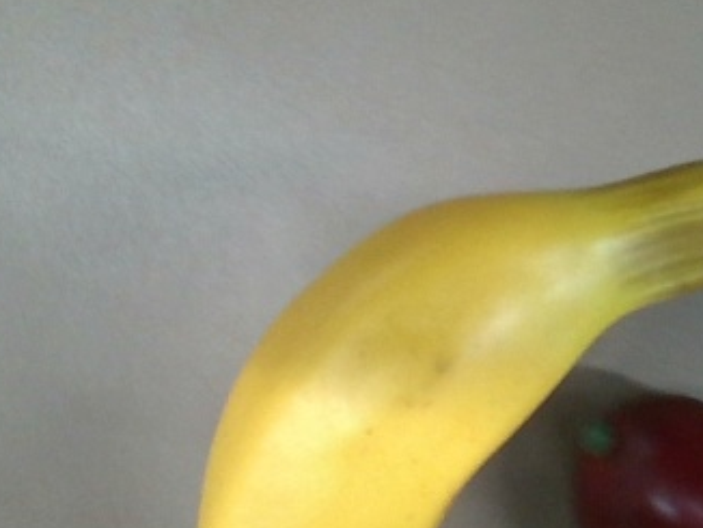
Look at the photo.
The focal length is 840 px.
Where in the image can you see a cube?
No cube in view.
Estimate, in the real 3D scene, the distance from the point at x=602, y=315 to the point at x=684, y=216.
1.9 cm.
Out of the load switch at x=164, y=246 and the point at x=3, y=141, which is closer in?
Not in this picture.
